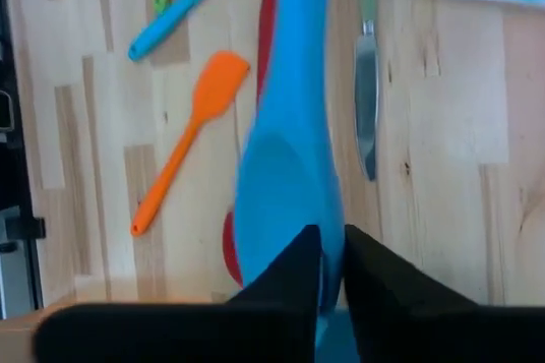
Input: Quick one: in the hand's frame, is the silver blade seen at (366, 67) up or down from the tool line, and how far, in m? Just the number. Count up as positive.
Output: 0.048
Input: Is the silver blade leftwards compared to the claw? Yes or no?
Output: no
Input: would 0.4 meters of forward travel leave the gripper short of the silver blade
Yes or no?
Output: no
